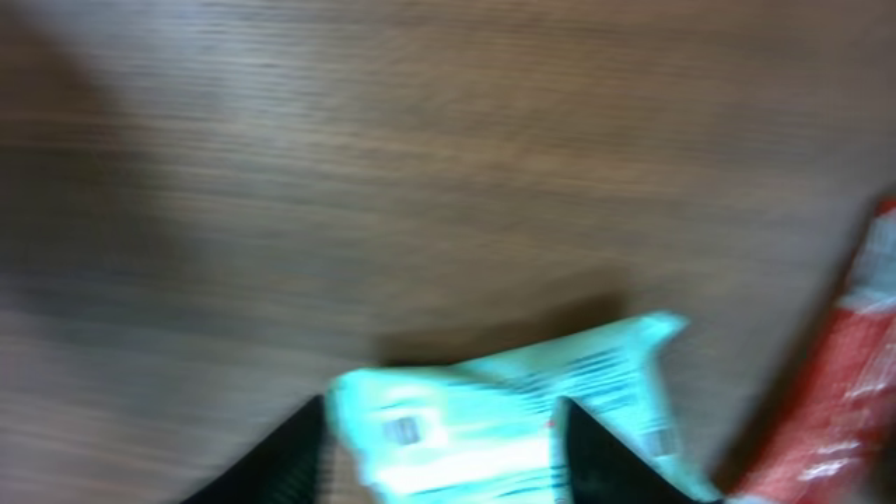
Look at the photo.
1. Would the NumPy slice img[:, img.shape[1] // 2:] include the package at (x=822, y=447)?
yes
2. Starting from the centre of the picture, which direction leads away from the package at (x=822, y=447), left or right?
left
